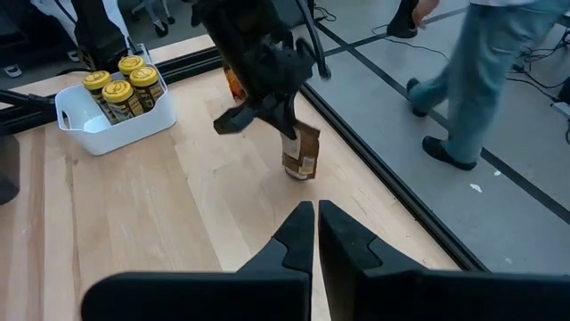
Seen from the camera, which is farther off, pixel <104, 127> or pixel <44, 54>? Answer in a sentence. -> Pixel <44, 54> lies farther out.
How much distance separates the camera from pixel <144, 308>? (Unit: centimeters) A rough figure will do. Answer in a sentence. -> It's 4 centimetres away.
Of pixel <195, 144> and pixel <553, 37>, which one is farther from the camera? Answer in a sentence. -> It's pixel <553, 37>.
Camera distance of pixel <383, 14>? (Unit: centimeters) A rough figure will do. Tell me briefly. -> Approximately 270 centimetres.
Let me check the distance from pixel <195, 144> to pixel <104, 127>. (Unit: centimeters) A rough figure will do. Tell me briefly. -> Somewhere around 21 centimetres.
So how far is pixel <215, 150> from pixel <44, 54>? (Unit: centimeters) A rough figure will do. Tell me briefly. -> About 265 centimetres apart.
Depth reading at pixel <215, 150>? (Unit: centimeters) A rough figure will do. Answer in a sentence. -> I'd estimate 56 centimetres.
